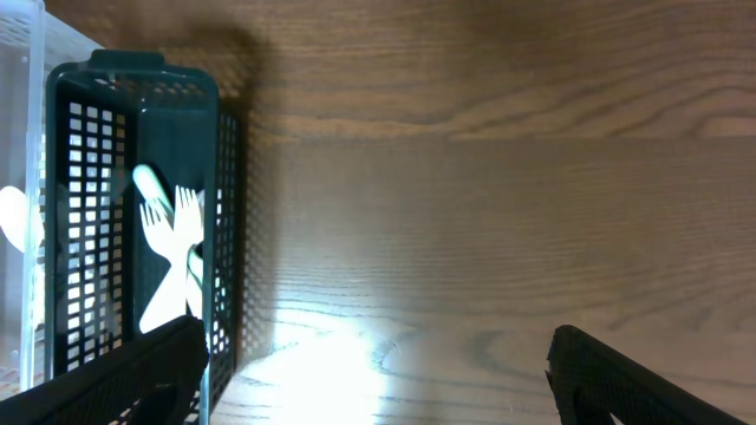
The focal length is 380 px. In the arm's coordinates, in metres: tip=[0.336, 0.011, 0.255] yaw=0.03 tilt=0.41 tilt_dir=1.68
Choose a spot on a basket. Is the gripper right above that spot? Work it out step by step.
Basket: pixel (135, 113)
Going straight down, the gripper lands at: (384, 241)
Offset right in the picture ≈ -0.235 m
Offset up in the picture ≈ 0.118 m
Picture right, in the arm's axes = (cos(yaw), sin(yaw)) = (cos(0.03), sin(0.03)) = (1.000, 0.030)
Picture up, in the arm's axes = (-sin(yaw), cos(yaw)) = (-0.030, 1.000)
Move = offset right × picture right + offset up × picture up = -0.235 × (1.000, 0.030) + 0.118 × (-0.030, 1.000) = (-0.239, 0.111) m
New position = tip + move = (0.336, 0.011) + (-0.239, 0.111) = (0.097, 0.122) m
Length of the move = √((-0.239)² + 0.111²) = 0.264 m
Lined up (within 0.02 m)? 0.264 ≥ 0.02, so no
